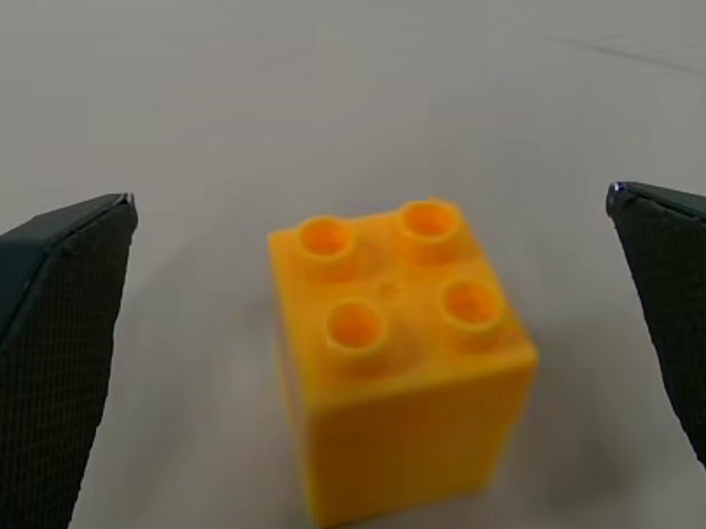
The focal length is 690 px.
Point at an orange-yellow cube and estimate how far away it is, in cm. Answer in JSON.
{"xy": [397, 357], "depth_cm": 9.1}
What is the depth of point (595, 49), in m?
0.208
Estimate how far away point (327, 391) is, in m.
0.088
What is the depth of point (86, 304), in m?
0.081
